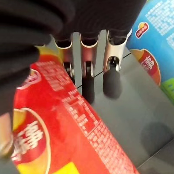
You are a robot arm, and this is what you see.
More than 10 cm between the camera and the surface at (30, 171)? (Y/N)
N

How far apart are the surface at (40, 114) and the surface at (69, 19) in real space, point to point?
5.7 cm

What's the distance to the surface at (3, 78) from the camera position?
5.0 cm

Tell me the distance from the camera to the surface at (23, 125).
8.1 cm

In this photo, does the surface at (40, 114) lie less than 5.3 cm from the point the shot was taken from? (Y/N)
N

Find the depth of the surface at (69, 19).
6.5 cm

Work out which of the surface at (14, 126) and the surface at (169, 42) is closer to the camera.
The surface at (14, 126)

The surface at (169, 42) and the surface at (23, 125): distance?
14.1 cm

